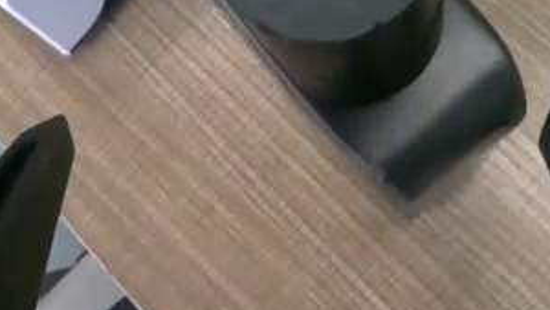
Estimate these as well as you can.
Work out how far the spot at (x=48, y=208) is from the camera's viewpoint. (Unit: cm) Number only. 10.7
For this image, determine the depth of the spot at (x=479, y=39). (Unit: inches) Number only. 3.9
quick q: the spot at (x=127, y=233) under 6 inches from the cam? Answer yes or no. No
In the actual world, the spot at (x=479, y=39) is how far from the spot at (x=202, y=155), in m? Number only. 0.139
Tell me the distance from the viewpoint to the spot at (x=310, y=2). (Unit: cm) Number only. 7.5
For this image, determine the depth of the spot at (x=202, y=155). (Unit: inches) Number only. 8.8
